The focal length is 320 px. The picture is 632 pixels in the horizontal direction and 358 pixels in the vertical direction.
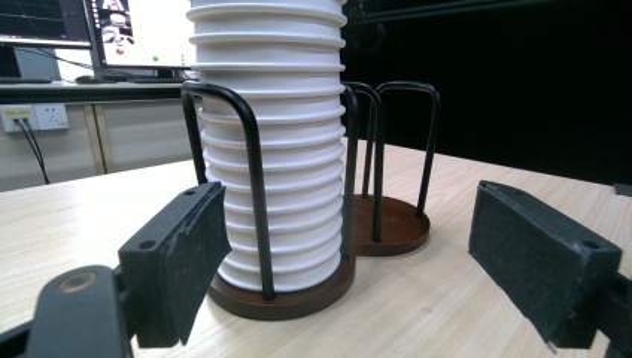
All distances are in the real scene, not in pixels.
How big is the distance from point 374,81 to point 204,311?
158.6 cm

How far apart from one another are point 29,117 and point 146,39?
0.674 meters

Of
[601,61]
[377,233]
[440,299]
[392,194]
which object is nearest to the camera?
[440,299]

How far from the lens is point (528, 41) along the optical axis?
1087 millimetres

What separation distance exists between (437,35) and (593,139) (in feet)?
2.217

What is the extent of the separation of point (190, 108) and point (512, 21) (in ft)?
4.233

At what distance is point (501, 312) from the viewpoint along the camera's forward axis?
196 mm

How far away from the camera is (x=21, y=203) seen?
342 millimetres

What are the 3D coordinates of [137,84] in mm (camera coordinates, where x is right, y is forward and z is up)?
(-718, 1294, 382)

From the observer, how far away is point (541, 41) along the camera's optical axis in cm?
105.9

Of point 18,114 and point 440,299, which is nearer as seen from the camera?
point 440,299

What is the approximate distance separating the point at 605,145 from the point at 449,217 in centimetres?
102.2

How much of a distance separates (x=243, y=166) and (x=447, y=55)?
4.491 ft

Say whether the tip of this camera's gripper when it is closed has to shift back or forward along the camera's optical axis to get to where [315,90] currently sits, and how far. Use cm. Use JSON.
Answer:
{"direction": "forward", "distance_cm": 5.0}

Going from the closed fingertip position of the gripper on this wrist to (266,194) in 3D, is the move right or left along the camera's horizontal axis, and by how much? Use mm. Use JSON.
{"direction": "left", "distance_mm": 36}

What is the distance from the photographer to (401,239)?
0.259 meters

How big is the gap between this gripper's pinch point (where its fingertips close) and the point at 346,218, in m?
0.109

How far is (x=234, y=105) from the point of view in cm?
14.4

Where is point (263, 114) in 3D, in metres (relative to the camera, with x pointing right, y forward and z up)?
(-0.026, 0.159, 0.032)

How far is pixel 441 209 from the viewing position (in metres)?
0.347

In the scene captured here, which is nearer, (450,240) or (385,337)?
(385,337)

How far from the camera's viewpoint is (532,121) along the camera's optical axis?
1.129m

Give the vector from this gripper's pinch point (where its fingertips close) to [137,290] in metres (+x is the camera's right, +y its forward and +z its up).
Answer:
(-0.046, -0.048, -0.015)

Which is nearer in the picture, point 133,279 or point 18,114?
point 133,279

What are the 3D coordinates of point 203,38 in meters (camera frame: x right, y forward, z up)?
(-0.053, 0.152, 0.067)

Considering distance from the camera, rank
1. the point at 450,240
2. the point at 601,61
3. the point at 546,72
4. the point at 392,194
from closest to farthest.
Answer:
1. the point at 450,240
2. the point at 392,194
3. the point at 601,61
4. the point at 546,72

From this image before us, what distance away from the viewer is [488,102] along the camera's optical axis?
4.029 feet
